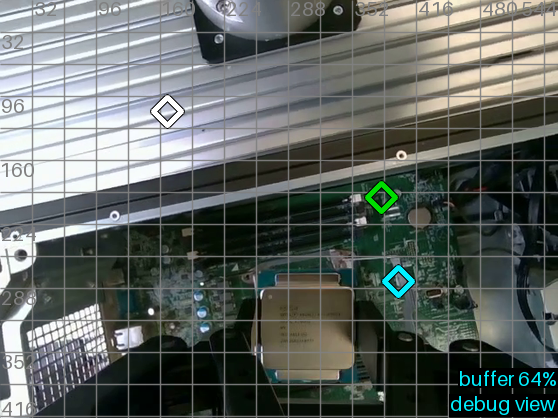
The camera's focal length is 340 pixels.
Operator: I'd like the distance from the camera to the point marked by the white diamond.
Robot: 34.3 centimetres
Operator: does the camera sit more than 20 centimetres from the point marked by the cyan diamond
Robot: yes
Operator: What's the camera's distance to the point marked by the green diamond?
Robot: 30.6 centimetres
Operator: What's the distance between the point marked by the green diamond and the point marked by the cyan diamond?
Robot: 7.6 centimetres
